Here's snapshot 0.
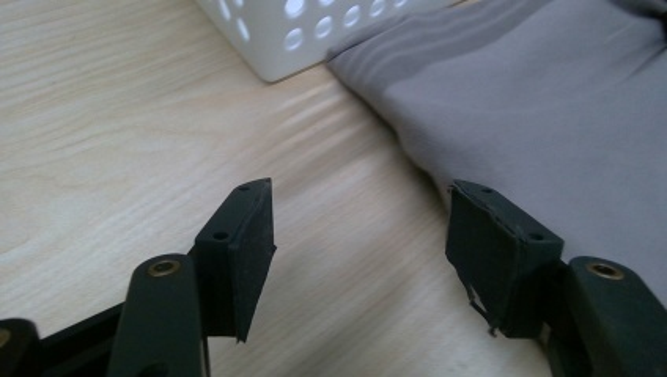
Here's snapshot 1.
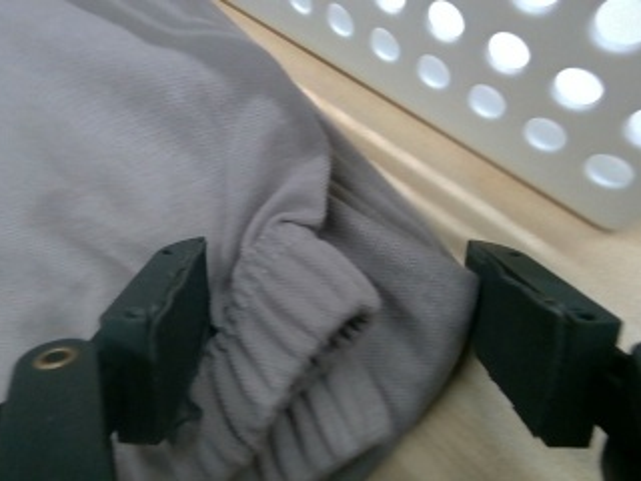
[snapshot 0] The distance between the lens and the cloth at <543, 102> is 15.8 cm.
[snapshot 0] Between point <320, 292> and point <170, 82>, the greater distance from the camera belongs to point <170, 82>.
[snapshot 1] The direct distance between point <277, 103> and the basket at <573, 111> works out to 6.3 cm.
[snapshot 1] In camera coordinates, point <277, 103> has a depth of 10.2 cm.
